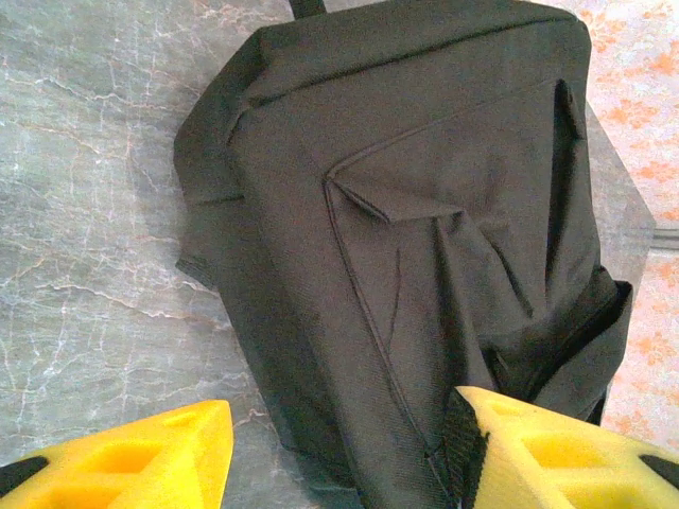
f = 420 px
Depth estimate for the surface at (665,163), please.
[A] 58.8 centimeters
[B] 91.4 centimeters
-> [A] 58.8 centimeters
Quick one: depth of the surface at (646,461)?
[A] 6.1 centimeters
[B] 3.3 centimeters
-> [A] 6.1 centimeters
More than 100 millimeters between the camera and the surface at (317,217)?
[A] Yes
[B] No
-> [A] Yes
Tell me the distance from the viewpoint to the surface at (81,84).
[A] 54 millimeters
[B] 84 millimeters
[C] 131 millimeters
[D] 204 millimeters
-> [D] 204 millimeters
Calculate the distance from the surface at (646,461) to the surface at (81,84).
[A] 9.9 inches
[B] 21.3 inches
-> [A] 9.9 inches
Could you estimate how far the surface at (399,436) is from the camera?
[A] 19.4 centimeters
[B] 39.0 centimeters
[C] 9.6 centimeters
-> [A] 19.4 centimeters
